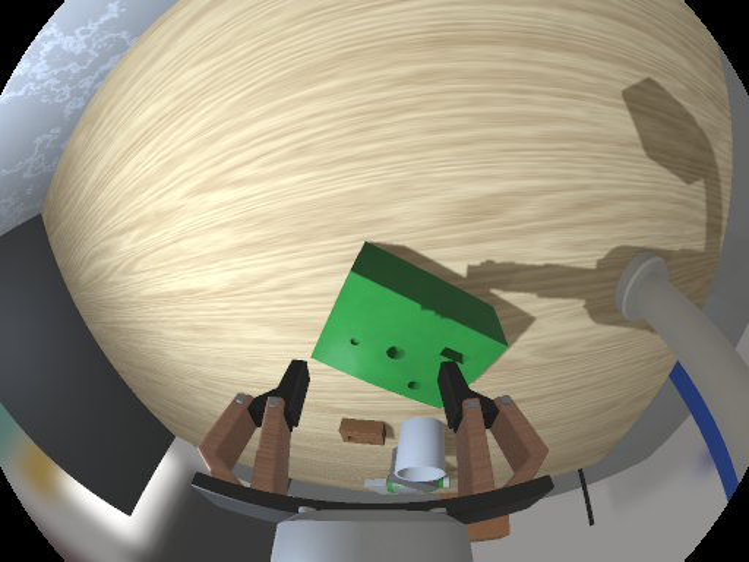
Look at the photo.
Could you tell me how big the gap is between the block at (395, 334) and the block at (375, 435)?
15.7 centimeters

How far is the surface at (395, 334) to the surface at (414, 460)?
22.8 centimeters

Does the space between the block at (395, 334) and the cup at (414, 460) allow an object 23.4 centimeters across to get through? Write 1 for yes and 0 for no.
0

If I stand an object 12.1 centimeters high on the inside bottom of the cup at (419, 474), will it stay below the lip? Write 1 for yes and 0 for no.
0

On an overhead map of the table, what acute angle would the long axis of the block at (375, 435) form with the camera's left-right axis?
7 deg

